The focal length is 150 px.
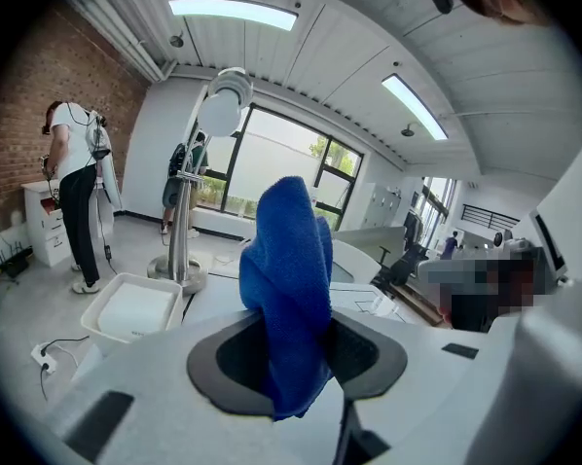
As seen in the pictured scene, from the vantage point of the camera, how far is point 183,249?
0.297 m

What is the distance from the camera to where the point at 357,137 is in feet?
8.514

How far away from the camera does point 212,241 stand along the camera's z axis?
2314 millimetres

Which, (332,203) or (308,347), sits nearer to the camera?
(308,347)

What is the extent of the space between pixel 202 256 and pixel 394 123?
12.255 ft

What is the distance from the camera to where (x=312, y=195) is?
246.9cm

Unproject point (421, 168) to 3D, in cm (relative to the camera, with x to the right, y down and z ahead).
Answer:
(309.9, -154.5, 263.5)

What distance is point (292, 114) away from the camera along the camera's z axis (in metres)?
2.379

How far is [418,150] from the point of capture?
2.252m

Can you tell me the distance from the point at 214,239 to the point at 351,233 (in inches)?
97.15

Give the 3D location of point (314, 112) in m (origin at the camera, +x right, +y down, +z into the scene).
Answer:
(0.418, -2.197, 2.236)

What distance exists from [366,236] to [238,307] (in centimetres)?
285.0

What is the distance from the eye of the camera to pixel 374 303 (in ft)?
1.498

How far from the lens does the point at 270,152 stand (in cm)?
266.5

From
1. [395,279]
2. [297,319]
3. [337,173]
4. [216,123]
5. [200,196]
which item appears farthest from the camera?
[337,173]

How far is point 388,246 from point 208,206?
3.813 metres

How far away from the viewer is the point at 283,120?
253.4cm

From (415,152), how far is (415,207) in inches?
78.59

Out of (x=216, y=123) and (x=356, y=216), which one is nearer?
(x=216, y=123)

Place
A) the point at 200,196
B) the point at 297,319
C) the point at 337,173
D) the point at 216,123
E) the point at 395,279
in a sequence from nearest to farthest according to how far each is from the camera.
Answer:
the point at 297,319, the point at 216,123, the point at 395,279, the point at 200,196, the point at 337,173

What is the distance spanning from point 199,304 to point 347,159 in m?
3.649

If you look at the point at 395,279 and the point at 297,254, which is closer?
the point at 297,254

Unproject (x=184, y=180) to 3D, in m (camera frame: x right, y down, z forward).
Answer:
(-0.217, -0.107, 0.255)
